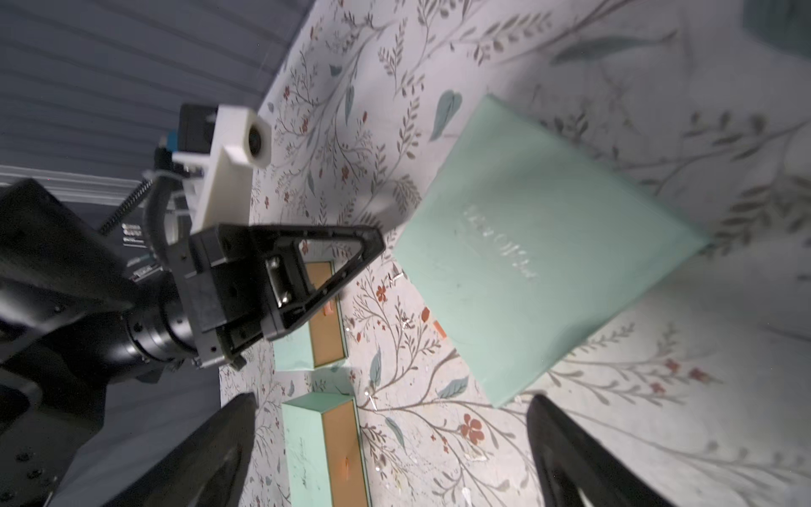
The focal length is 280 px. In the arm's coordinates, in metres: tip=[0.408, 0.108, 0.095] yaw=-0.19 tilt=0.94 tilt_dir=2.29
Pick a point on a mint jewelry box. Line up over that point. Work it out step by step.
Mint jewelry box: pixel (548, 245)
Where the gripper would land: (469, 377)
Offset right in the image ≈ 0.035 m
Offset up in the image ≈ 0.053 m
Image right, in the arm's axes = (cos(yaw), sin(yaw)) = (cos(-0.19), sin(-0.19)) = (0.982, -0.189)
Image up, in the arm's axes = (-sin(yaw), cos(yaw)) = (0.189, 0.982)
Move = offset right · image right + offset up · image up = 0.035 · (0.982, -0.189) + 0.053 · (0.189, 0.982) = (0.044, 0.045) m
Goal = tip + move = (0.408, 0.108) + (0.044, 0.045) = (0.452, 0.153) m
Distance to move = √(0.044² + 0.045²) = 0.063 m
Lined up before the move (within 0.02 m)? 0.063 ≥ 0.02, so no
